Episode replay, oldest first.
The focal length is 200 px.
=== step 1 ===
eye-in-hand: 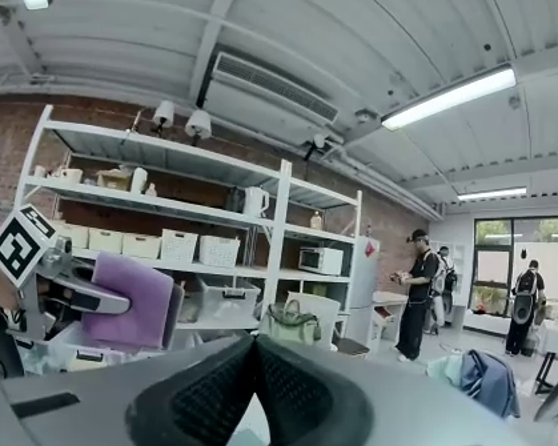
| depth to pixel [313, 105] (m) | 1.82 |
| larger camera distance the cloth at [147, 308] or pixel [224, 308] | pixel [224, 308] |
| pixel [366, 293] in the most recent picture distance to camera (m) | 2.29 |
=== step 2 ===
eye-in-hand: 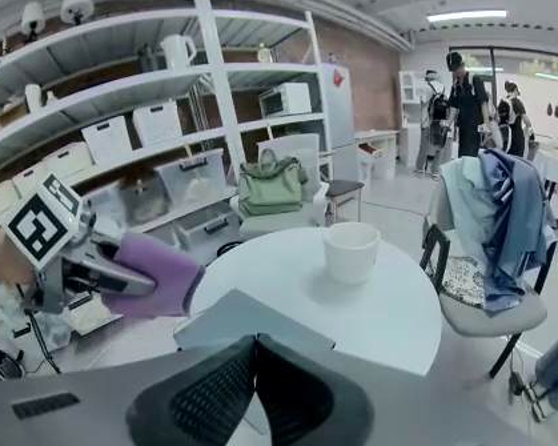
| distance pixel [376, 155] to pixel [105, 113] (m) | 2.83 |
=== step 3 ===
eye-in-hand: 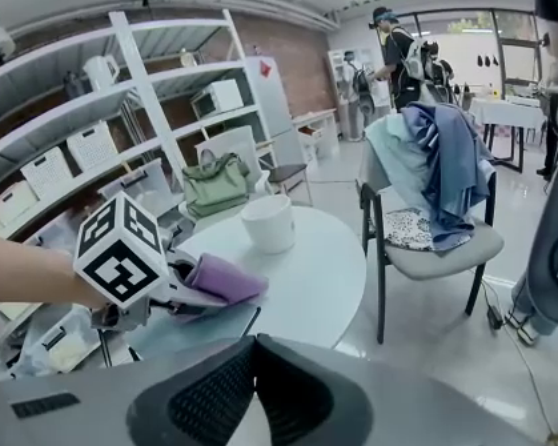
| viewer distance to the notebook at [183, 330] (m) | 0.26 |
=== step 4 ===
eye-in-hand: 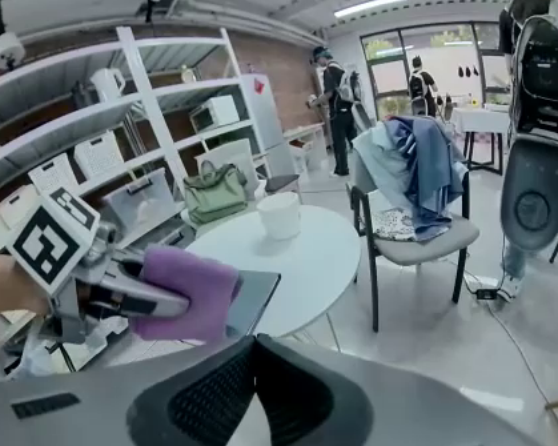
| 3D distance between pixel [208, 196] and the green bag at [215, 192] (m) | 0.06 |
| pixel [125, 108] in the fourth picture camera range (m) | 1.10 |
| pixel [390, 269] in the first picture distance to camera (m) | 3.59 |
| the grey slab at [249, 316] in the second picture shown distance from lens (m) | 0.31 |
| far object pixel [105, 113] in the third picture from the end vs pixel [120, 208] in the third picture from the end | pixel [105, 113] in the third picture from the end |
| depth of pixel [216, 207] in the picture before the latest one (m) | 1.26 |
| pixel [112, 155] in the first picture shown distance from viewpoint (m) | 1.41 |
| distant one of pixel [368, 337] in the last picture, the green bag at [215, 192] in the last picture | green bag at [215, 192] in the last picture |
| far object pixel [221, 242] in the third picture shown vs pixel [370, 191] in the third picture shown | pixel [370, 191] in the third picture shown |
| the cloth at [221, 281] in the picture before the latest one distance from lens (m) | 0.25 |
